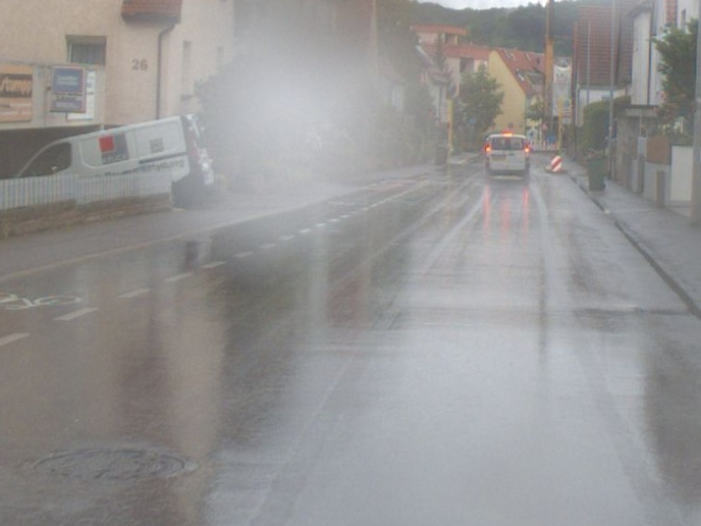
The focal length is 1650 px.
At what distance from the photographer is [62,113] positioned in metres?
34.8

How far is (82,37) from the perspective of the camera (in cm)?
4298

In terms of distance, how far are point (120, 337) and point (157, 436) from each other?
35007 mm

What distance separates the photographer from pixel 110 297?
43.0 metres

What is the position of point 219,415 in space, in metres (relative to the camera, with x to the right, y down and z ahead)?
(-0.69, 0.77, 8.98)

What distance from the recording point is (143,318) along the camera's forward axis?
43.0m

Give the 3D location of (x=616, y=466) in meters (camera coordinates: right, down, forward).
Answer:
(1.26, 0.92, 7.80)

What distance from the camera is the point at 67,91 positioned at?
3368 cm

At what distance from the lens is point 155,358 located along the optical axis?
43.2 meters

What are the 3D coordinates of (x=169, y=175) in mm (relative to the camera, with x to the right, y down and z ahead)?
(-3473, -1607, 32155)

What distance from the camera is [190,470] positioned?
24.5 ft

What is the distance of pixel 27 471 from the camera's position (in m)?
7.46

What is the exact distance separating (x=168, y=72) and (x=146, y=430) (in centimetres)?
3483

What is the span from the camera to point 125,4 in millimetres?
42509
